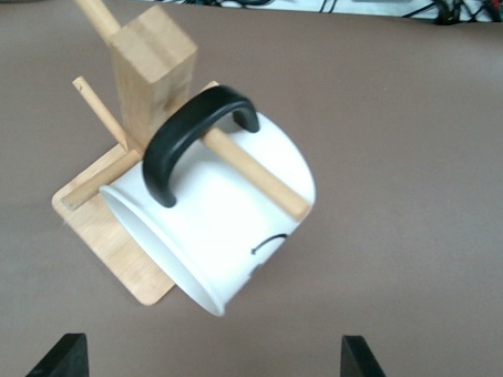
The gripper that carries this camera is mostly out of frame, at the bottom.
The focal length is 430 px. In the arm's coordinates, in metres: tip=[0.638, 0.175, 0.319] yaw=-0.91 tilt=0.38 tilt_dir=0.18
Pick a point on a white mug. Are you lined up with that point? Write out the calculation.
White mug: pixel (209, 242)
Where the gripper would land: (180, 325)
Gap right in the picture ≈ 0.002 m
Gap up in the picture ≈ 0.049 m
Picture right, in the arm's axes = (cos(yaw), sin(yaw)) = (cos(-0.91), sin(-0.91)) = (0.614, -0.790)
Picture up, in the arm's axes = (-sin(yaw), cos(yaw)) = (0.790, 0.614)
Move = gap right × picture right + gap up × picture up = 0.002 × (0.614, -0.790) + 0.049 × (0.790, 0.614) = (0.040, 0.029) m
New position = tip + move = (0.638, 0.175) + (0.040, 0.029) = (0.678, 0.204) m
Distance to move = √(0.040² + 0.029²) = 0.049 m
Lined up (within 0.02 m)? 0.049 ≥ 0.02, so no
